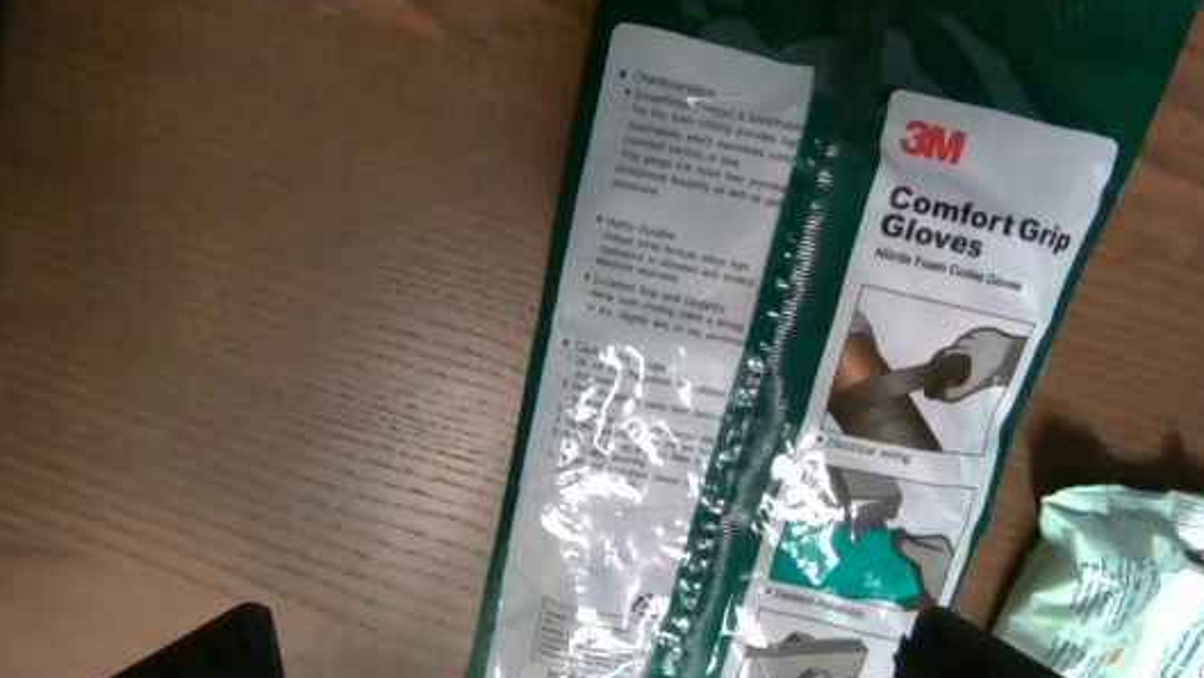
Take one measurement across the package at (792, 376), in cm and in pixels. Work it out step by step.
Physical size ≈ 12.9 cm
Opposite edges: (537, 327), (1013, 420)
Size in the image = √((1013 - 537)² + (420 - 327)²) = 485 px
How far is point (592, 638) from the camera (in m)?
0.218
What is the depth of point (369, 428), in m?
0.219
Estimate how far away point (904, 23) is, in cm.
17.4
